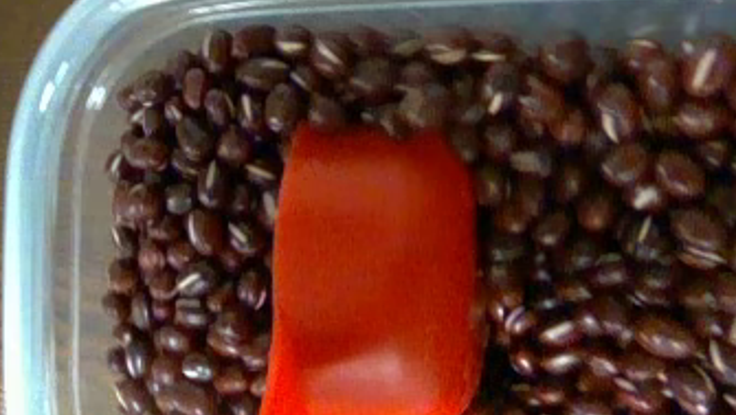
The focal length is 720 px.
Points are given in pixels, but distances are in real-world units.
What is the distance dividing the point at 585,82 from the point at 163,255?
0.255 feet

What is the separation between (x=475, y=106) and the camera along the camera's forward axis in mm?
117

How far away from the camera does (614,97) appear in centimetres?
10.8

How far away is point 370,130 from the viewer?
117 millimetres

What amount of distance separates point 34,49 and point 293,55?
0.142 meters

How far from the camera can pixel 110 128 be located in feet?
0.417

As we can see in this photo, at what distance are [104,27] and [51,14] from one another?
0.420 feet

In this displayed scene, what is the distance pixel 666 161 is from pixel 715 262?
0.015 m

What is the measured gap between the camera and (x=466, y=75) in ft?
0.390

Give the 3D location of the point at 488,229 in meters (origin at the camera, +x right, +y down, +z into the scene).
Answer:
(0.019, 0.004, 0.118)

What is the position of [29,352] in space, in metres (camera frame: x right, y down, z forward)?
(-0.063, 0.027, 0.126)

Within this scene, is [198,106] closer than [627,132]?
No

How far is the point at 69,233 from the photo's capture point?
12.7 centimetres

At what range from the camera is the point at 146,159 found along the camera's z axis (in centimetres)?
13.0

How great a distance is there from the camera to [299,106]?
0.122 meters

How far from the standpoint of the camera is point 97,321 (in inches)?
5.26

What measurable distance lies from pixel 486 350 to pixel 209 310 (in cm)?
4.9

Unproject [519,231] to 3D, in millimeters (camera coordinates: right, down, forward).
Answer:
(23, 4, 115)

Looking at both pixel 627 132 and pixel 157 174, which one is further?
pixel 157 174
